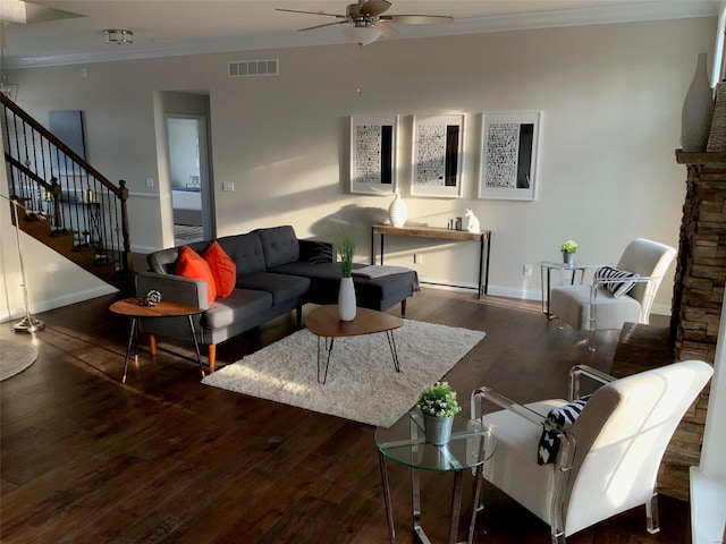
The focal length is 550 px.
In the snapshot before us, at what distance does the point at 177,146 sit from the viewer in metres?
12.8

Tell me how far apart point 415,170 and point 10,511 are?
5.16 meters

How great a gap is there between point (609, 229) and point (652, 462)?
157 inches

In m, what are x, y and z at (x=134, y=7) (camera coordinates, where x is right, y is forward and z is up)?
(-2.32, 5.61, 2.68)

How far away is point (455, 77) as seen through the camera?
620cm

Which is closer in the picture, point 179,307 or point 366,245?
point 179,307

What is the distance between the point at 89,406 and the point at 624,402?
3222 millimetres

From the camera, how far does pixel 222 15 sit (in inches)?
233

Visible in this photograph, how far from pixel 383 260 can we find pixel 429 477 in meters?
4.34

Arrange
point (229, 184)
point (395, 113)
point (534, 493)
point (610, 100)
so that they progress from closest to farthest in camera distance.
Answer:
point (534, 493) → point (610, 100) → point (395, 113) → point (229, 184)

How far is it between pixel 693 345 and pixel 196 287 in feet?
10.4

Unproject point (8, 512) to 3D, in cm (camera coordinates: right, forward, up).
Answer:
(-165, 258, -112)

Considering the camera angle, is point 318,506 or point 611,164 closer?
point 318,506

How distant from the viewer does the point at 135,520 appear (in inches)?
99.2

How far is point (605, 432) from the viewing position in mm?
1983

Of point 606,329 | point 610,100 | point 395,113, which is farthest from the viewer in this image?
point 395,113

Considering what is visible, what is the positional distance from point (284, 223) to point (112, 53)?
149 inches

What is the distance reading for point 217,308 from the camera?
4.25 meters

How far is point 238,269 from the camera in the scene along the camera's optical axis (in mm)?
5211

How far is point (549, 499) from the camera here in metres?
2.21

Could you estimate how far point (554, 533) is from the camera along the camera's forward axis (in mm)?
2172

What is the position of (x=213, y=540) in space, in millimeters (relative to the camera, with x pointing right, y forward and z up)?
(-646, 2398, -1163)

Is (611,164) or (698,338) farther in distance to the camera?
(611,164)
